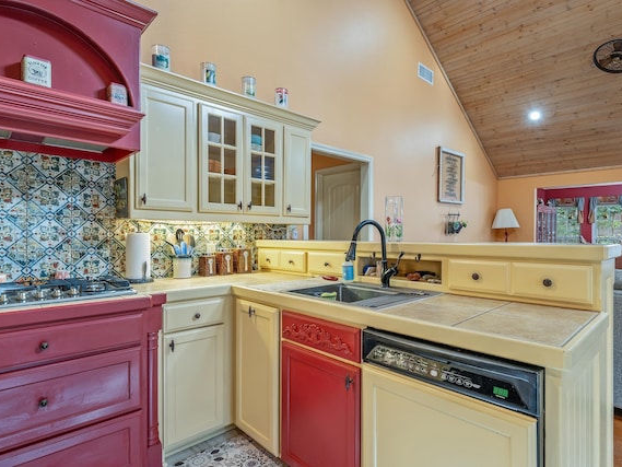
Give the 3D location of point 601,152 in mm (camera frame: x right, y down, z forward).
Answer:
(4454, -1238, 5545)

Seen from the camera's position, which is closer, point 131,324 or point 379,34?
point 131,324

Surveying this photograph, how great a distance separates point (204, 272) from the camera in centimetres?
273

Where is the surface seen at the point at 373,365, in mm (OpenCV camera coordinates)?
(245, 519, 1439)

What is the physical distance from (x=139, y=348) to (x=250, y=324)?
1.88 feet

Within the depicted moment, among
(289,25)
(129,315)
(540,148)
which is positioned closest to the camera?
(129,315)

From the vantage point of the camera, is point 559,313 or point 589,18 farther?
point 589,18

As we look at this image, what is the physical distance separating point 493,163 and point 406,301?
19.1 feet

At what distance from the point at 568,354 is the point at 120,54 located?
2.25 metres

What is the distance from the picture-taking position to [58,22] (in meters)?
1.72

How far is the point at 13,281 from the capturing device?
199 cm

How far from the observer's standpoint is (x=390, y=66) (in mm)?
4509

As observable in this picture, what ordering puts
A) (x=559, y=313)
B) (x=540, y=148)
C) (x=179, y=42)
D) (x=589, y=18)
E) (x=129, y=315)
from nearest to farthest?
1. (x=559, y=313)
2. (x=129, y=315)
3. (x=179, y=42)
4. (x=589, y=18)
5. (x=540, y=148)

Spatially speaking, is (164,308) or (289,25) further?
(289,25)

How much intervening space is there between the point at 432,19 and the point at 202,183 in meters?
4.28

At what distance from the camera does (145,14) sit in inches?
76.1

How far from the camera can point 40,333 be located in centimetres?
149

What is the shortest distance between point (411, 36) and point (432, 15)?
389mm

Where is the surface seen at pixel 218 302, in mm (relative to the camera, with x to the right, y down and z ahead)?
(-544, 404, 2169)

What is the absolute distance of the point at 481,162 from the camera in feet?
20.7

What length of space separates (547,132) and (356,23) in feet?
11.7

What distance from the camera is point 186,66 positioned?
2.75 m

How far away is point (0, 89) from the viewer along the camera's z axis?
152 centimetres
